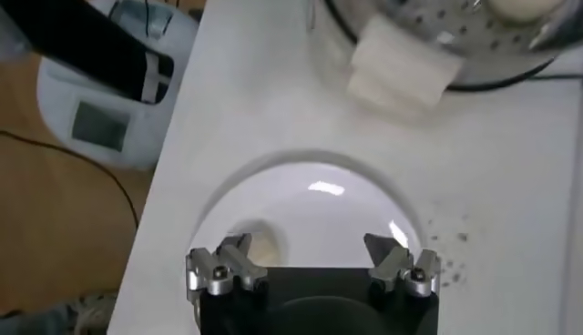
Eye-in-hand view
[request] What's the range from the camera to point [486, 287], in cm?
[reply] 41.2 cm
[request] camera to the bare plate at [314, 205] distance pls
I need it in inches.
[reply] 16.2 in
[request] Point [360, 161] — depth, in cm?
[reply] 42.9 cm
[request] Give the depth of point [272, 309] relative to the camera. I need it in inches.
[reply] 5.3 in
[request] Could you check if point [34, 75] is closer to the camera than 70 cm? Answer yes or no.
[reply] no
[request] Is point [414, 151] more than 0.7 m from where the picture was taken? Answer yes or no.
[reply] no
